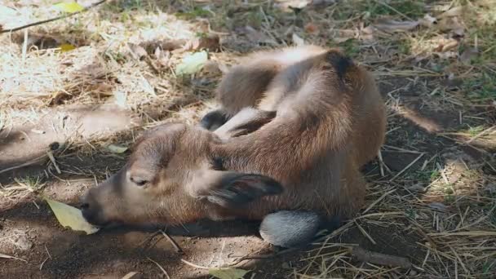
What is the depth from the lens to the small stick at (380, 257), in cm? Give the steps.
Edge pixels: (349, 251), (411, 266)
True span across the line of sight ≈ 36.5 cm
Span in pixels = sqrt((411 - 349)^2 + (266 - 251)^2) = 64 px
Focal length ≈ 570 px
Depth = focal length * true span / span in pixels = 570 * 36.5 / 64 = 325.1 cm
